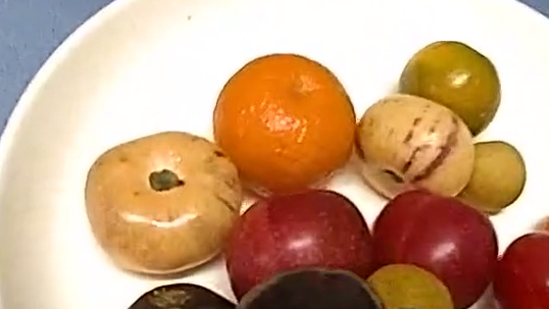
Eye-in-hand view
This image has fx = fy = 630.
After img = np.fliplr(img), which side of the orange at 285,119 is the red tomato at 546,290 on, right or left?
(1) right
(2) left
2
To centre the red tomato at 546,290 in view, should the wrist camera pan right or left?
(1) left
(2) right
2
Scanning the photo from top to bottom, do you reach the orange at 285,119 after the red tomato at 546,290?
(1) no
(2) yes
1
